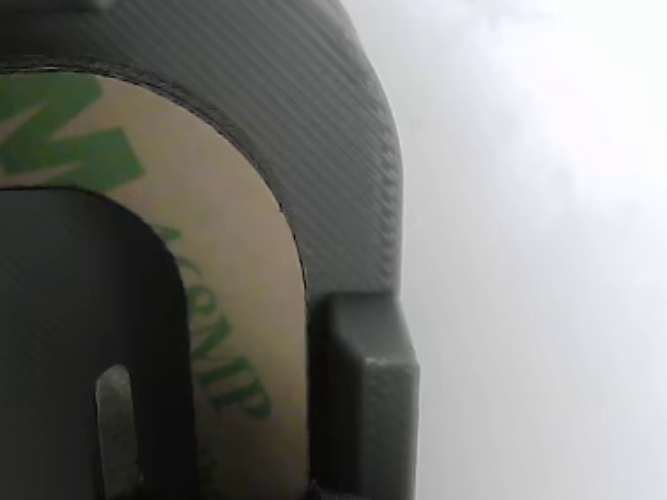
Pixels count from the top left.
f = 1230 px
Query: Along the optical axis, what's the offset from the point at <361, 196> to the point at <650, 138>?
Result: 5.6 centimeters
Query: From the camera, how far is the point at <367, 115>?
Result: 13.9 centimeters
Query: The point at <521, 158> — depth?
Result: 19.7 centimeters
